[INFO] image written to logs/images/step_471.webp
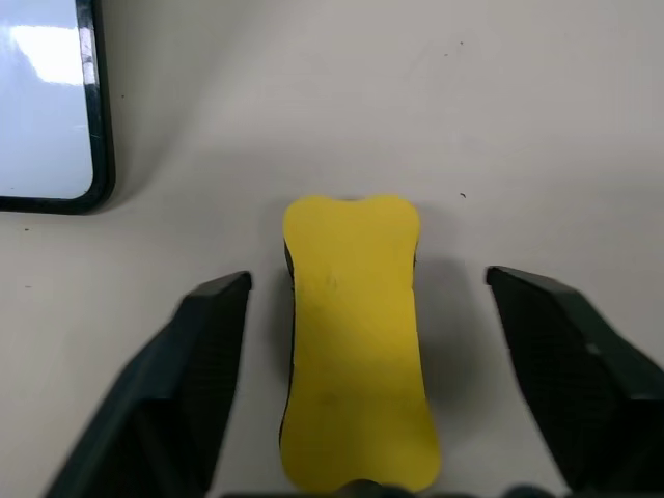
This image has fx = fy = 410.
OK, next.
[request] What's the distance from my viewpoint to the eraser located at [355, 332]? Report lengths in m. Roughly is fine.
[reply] From the viewpoint of this photo, the eraser located at [355, 332] is 0.09 metres away.
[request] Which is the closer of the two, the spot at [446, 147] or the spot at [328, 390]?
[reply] Of the spot at [446, 147] and the spot at [328, 390], the lower depth value goes to the spot at [328, 390].
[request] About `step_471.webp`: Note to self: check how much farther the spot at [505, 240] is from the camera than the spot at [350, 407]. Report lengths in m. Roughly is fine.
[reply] The distance from the camera to the spot at [505, 240] exceeds that to the spot at [350, 407] by 0.04 metres.
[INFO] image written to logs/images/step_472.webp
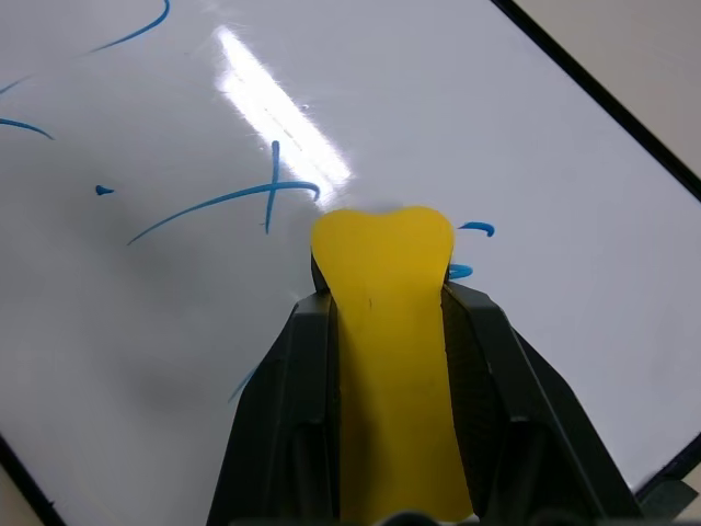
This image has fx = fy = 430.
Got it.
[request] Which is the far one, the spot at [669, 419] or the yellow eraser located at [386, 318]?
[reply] Between the spot at [669, 419] and the yellow eraser located at [386, 318], the one lying at greater depth is the spot at [669, 419].
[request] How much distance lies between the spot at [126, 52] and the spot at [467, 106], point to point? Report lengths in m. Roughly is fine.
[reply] Between the spot at [126, 52] and the spot at [467, 106], the distance is 0.11 metres.
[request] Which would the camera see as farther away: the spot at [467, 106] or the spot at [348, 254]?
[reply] As for the spot at [467, 106] and the spot at [348, 254], the farther away is the spot at [467, 106].
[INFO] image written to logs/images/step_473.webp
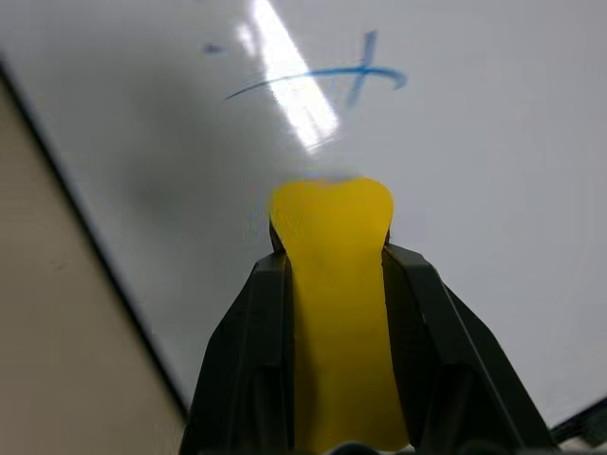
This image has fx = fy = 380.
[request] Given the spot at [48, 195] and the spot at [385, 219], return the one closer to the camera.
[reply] From the camera's viewpoint, the closer of the spot at [48, 195] and the spot at [385, 219] is the spot at [385, 219].
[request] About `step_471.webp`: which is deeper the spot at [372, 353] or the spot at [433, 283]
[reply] Between the spot at [372, 353] and the spot at [433, 283], the greater distance from the camera belongs to the spot at [433, 283].
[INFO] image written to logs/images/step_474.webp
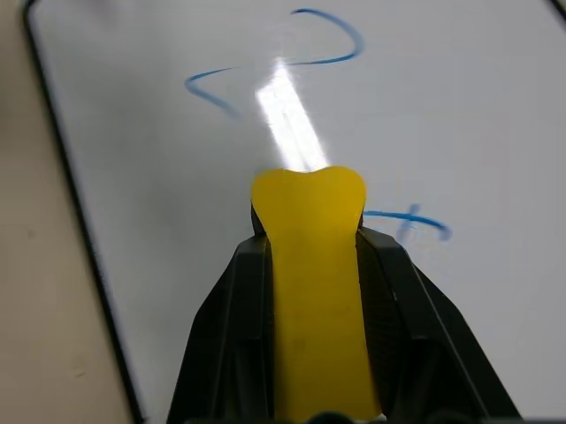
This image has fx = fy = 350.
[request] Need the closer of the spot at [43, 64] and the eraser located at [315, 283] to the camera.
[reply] Checking the spot at [43, 64] against the eraser located at [315, 283], the one with less depth is the eraser located at [315, 283].
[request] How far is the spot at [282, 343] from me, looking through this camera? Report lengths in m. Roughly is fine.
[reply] The photo places the spot at [282, 343] at a depth of 0.08 metres.
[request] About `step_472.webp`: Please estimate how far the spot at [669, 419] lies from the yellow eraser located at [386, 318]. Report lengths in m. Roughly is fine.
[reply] distance from the spot at [669, 419] to the yellow eraser located at [386, 318] is roughly 0.10 metres
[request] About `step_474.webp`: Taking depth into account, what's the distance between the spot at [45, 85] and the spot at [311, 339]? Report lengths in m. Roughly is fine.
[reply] From the spot at [45, 85] to the spot at [311, 339] it is 0.15 metres.
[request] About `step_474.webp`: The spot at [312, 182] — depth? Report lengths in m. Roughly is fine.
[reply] The spot at [312, 182] is at a depth of 0.10 metres.
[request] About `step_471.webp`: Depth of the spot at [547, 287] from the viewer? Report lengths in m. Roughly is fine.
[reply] Measured from the camera, the spot at [547, 287] is 0.08 metres away.
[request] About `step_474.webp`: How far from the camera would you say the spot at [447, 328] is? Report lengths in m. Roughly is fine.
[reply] From the look of it, the spot at [447, 328] is 0.06 metres from the camera.
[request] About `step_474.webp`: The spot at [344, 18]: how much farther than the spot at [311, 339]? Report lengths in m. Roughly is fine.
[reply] Subtracting the depth of the spot at [311, 339] from that of the spot at [344, 18] gives 0.07 metres.
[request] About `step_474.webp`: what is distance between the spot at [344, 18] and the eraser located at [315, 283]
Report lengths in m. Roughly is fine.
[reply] distance from the spot at [344, 18] to the eraser located at [315, 283] is roughly 0.12 metres
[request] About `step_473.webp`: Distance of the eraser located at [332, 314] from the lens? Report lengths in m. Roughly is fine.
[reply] From the look of it, the eraser located at [332, 314] is 0.09 metres from the camera.
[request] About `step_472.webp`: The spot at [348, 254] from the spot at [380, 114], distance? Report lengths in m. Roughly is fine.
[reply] The segment joining the spot at [348, 254] and the spot at [380, 114] has a length of 0.06 metres.
